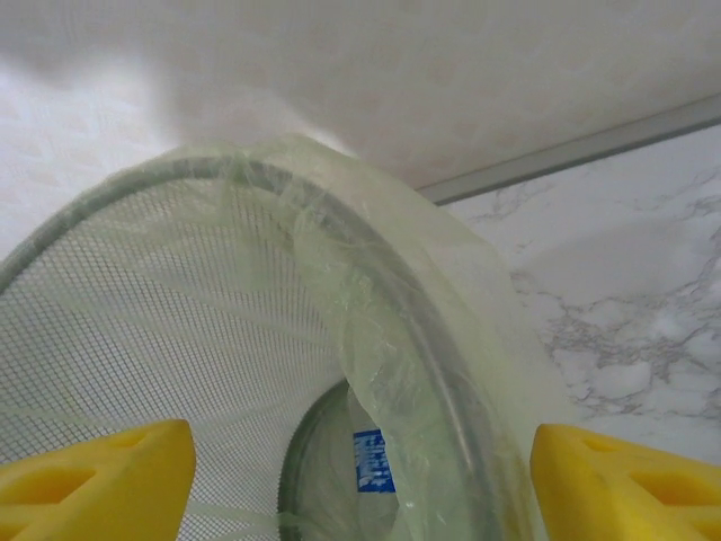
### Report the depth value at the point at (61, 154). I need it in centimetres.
40.2 cm.

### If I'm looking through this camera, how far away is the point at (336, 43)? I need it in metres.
0.312 m.

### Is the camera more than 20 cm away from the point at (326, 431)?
Yes.

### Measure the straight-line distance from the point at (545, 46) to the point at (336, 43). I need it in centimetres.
15.4 cm.

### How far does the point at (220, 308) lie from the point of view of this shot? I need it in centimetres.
25.4 cm.

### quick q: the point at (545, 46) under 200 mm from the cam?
No.

